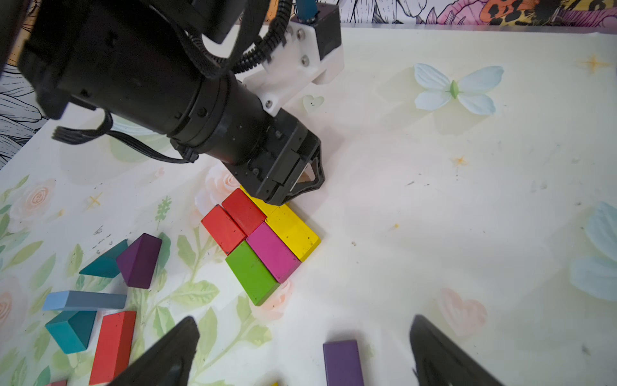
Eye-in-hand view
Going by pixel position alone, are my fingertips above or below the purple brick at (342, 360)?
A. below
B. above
B
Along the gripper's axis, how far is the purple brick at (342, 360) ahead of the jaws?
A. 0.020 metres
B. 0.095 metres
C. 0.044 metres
C
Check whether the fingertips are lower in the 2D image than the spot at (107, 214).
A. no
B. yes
B
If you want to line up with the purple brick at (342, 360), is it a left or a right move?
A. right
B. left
A
